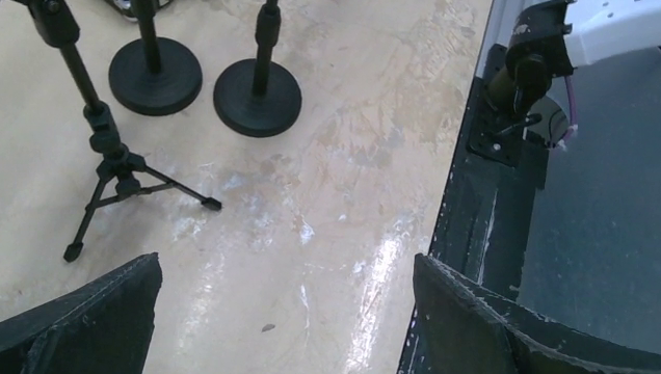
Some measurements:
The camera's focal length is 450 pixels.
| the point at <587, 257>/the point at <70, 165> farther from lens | The point at <587, 257> |
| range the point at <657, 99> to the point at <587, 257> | 326 mm |
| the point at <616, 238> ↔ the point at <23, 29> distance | 791 mm |
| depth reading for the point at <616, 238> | 583 mm |
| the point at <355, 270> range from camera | 499 mm |
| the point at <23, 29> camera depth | 531 mm |
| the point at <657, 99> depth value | 709 mm |
